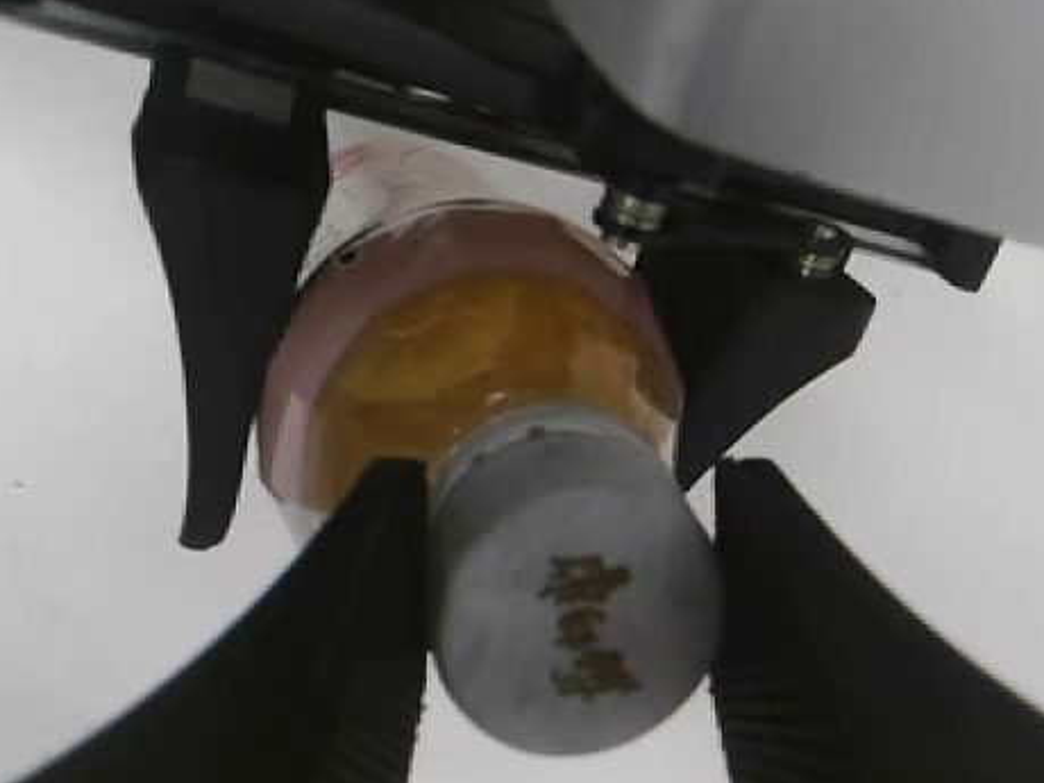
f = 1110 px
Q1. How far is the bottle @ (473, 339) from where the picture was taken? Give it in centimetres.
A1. 13.7 centimetres.

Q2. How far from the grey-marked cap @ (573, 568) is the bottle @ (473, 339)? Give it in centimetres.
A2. 4.4 centimetres.

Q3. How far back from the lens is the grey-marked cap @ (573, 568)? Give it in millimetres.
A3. 100 millimetres.

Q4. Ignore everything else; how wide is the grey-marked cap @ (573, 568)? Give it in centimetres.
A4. 2.7 centimetres.

